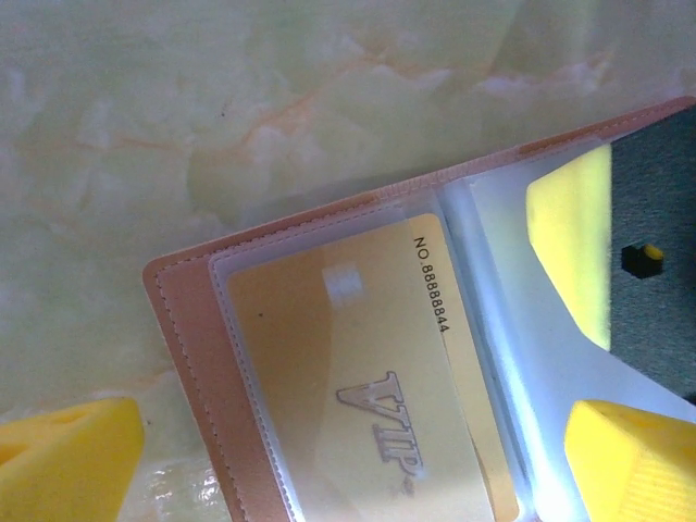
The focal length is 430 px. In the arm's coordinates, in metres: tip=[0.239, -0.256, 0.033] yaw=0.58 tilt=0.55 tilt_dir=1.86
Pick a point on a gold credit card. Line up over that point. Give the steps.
Gold credit card: at (359, 371)
Going straight down, the gripper lands at: (345, 380)
Error right in the picture ≈ 0.004 m
Error up in the picture ≈ 0.002 m
Picture right, in the arm's axes = (cos(yaw), sin(yaw)) = (cos(0.58), sin(0.58)) = (0.836, 0.548)
Picture up, in the arm's axes = (-sin(yaw), cos(yaw)) = (-0.548, 0.836)
Move = error right × picture right + error up × picture up = 0.004 × (0.836, 0.548) + 0.002 × (-0.548, 0.836) = (0.002, 0.004) m
Target = tip + move = (0.239, -0.256) + (0.002, 0.004) = (0.241, -0.252) m
Length of the move = √(0.002² + 0.004²) = 0.004 m
Lined up to begin with (within 0.02 m)? 0.004 < 0.02, so yes
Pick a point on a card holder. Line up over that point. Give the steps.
Card holder: at (190, 360)
Going straight down, the gripper lands at: (345, 380)
Error right in the picture ≈ -0.038 m
Error up in the picture ≈ 0.004 m
Picture right, in the arm's axes = (cos(yaw), sin(yaw)) = (cos(0.58), sin(0.58)) = (0.836, 0.548)
Picture up, in the arm's axes = (-sin(yaw), cos(yaw)) = (-0.548, 0.836)
Move = error right × picture right + error up × picture up = -0.038 × (0.836, 0.548) + 0.004 × (-0.548, 0.836) = (-0.034, -0.017) m
Target = tip + move = (0.239, -0.256) + (-0.034, -0.017) = (0.205, -0.273) m
Length of the move = √((-0.034)² + (-0.017)²) = 0.038 m
Lined up to begin with (within 0.02 m)? 0.038 ≥ 0.02, so no
